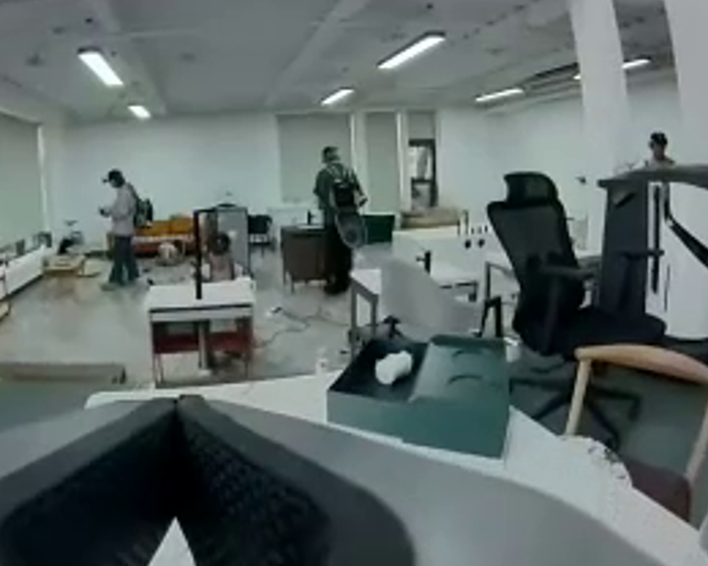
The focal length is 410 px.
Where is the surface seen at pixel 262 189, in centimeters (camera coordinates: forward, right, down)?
(543.6, -118.3, -125.6)

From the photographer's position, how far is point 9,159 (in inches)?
153.84

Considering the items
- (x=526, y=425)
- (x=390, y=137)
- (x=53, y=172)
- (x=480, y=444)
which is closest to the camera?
(x=480, y=444)

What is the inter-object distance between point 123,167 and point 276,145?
2.123 m

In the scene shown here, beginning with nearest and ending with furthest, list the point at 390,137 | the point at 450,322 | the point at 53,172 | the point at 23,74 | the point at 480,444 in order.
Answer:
the point at 480,444, the point at 450,322, the point at 23,74, the point at 53,172, the point at 390,137

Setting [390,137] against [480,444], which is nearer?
[480,444]

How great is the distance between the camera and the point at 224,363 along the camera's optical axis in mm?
2880

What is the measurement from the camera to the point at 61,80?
367.3 cm

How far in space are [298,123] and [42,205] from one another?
3.885 metres

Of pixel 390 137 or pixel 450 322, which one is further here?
pixel 390 137

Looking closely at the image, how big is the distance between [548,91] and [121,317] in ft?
22.254

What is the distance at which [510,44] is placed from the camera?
4783 millimetres

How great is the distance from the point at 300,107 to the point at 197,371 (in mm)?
3954

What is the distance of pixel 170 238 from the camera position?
4.920 metres

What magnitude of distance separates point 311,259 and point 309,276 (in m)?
0.209

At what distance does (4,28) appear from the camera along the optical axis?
6.766ft

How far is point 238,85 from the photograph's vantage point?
460.9 cm

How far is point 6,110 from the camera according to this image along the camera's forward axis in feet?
11.382

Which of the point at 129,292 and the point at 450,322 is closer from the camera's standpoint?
the point at 450,322

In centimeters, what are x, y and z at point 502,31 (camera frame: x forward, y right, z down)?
(419.2, 178.6, -256.4)

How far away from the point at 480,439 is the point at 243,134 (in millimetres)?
5247

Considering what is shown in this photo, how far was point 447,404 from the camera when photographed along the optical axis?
61.9 cm

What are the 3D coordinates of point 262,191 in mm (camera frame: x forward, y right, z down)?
(5448, -1186, -1220)
